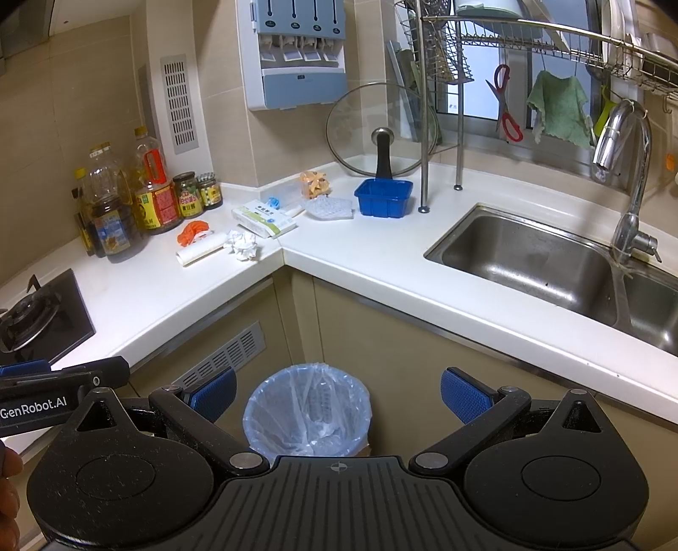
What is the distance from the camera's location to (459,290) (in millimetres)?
463

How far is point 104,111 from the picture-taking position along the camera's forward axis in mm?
623

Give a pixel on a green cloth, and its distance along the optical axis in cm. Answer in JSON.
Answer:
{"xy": [557, 108], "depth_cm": 54.1}

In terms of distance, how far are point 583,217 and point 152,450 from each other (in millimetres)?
978

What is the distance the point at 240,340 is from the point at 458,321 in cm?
42.4

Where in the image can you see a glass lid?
(379, 126)

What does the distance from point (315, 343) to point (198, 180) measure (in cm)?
55.9

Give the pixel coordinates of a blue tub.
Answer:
(384, 197)

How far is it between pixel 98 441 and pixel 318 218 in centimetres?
70.1

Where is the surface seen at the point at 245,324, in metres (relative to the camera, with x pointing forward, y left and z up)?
(0.624, 0.187, -0.061)

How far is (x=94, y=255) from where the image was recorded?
698mm

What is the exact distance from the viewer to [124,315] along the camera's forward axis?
0.465 meters

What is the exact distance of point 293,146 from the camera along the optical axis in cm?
80.5

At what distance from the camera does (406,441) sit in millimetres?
693

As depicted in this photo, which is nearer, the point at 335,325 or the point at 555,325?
the point at 555,325

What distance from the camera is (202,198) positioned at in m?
0.826

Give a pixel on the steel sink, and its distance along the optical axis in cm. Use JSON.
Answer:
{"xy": [530, 262], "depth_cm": 73.0}

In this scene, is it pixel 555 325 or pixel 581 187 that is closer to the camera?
pixel 555 325

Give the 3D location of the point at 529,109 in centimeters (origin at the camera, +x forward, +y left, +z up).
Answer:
(70.4, -57.5, 55.5)

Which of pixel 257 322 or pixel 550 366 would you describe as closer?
pixel 550 366

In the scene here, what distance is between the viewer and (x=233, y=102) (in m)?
0.666
